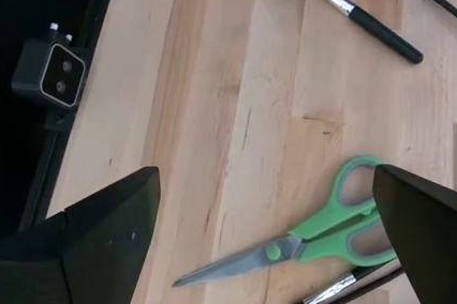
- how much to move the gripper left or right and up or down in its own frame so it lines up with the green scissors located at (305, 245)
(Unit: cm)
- 3.4 centimetres to the right, 11.7 centimetres down.
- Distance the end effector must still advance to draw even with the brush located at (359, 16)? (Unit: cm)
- 22.0 centimetres.
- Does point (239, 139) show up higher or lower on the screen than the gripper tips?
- Higher.
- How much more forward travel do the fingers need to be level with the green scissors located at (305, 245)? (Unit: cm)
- 11.2 centimetres.
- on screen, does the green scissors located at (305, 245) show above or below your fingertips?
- Below.
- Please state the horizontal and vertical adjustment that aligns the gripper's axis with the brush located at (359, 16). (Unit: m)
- 0.089 metres to the right, 0.037 metres up.
